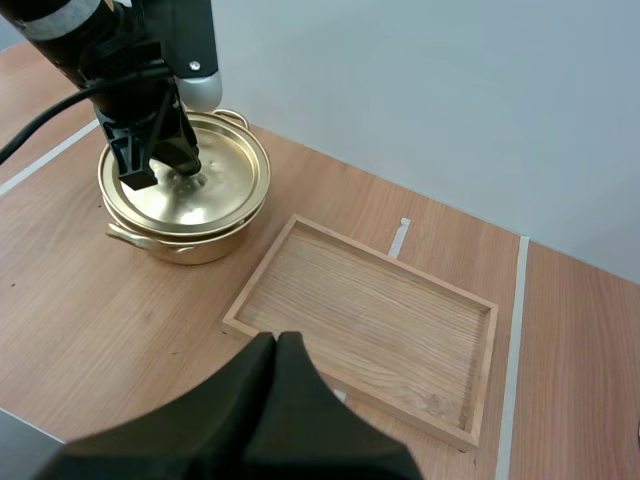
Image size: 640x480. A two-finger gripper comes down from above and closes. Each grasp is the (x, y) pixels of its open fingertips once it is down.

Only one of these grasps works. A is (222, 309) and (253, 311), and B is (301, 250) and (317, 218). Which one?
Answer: A

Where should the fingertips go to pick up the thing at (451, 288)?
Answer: [[391, 287], [401, 253]]

